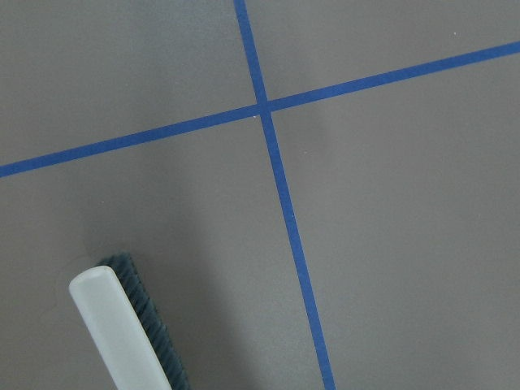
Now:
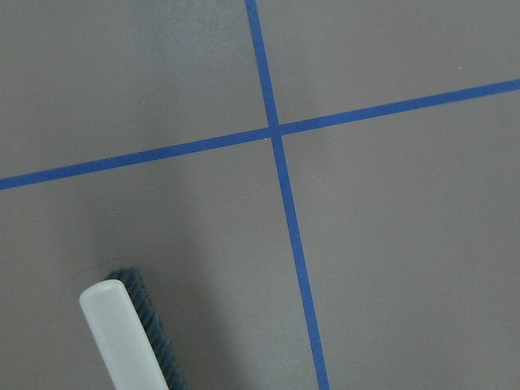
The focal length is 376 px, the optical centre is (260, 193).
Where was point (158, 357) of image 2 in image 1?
[153, 342]
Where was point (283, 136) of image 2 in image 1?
[272, 113]
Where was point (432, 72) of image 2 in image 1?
[426, 38]
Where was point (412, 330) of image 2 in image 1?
[414, 307]
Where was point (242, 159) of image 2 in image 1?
[231, 138]
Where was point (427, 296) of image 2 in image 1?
[429, 272]
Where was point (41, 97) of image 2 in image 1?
[22, 84]
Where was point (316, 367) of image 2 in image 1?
[316, 348]
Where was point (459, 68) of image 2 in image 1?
[454, 33]
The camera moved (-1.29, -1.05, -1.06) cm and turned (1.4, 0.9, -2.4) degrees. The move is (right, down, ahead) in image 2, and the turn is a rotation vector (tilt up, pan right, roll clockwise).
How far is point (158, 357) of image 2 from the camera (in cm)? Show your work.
Same point in image 1: (153, 342)
Lens distortion: small
Without the rotation = (153, 342) rotated by (-1.4, -0.9, 2.4) degrees = (139, 349)
Disparity in x = 139 - 158 = -19 px
Pixels from centre = 139 - 260 = -121 px
Depth = (focal length · move right - pixels from centre · move ahead) / disparity = (376 · (-1.29) - (-121) · (-1.06)) / (-19) = (-485.04 - 128.26) / (-19) = -613.3 / (-19) = 32.3 cm
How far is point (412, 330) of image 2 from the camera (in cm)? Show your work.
Same point in image 1: (414, 307)
Lens distortion: small
Without the rotation = (414, 307) rotated by (-1.4, -0.9, 2.4) degrees = (403, 323)
Disparity in x = 403 - 412 = -9 px, too small to triangulate
Depth by eye ≈ 36.0 cm
